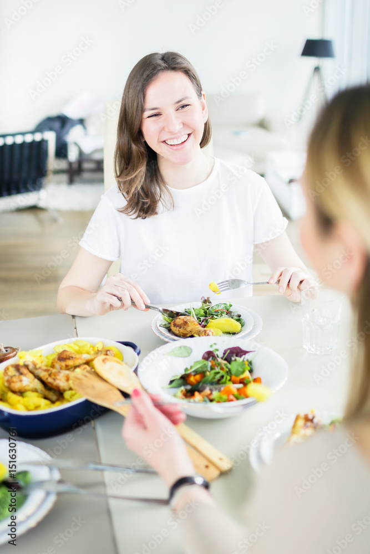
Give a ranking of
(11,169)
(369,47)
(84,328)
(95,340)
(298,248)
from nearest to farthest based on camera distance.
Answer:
(95,340) → (84,328) → (298,248) → (11,169) → (369,47)

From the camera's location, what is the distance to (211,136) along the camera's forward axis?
5.82 feet

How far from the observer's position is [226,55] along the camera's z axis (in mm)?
6547

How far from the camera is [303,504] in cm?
56

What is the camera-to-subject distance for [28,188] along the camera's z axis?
4.77m

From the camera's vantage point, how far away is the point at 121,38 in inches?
249

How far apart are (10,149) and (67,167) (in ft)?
5.52

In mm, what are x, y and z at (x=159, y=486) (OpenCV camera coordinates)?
(-37, 308, 722)

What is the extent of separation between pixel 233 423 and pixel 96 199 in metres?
4.75

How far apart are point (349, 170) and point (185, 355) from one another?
21.9 inches

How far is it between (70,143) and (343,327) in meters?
5.05

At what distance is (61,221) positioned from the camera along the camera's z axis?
15.6 ft

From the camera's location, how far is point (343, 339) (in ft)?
3.76

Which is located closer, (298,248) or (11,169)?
(298,248)

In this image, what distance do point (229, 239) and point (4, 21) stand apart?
5927mm

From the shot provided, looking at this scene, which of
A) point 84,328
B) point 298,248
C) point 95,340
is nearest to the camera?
point 95,340

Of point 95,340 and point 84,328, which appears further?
point 84,328

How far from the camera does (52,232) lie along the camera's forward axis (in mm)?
4445

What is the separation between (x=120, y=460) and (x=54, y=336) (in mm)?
493

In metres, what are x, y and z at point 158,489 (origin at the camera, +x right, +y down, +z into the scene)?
(-0.04, 0.31, 0.72)

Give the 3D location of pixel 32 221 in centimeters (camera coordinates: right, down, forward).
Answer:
(-149, -55, 480)

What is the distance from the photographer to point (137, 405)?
0.67 metres

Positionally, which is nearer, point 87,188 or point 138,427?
point 138,427
